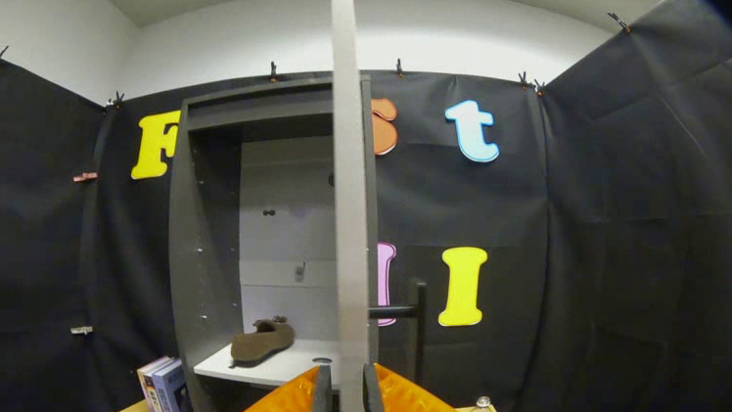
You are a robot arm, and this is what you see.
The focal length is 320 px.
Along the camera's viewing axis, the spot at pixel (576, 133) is 0.901 m out.
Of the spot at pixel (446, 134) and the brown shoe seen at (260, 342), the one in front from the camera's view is the brown shoe seen at (260, 342).
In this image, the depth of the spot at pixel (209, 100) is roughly 0.573 m.
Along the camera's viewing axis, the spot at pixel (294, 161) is 0.825 m out.
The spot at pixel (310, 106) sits 0.580 m from the camera.
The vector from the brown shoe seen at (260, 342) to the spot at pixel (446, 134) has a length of 0.893 m.
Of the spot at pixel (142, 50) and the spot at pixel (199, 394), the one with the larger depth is the spot at pixel (142, 50).
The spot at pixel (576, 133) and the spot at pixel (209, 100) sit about 1.085 m from each other.
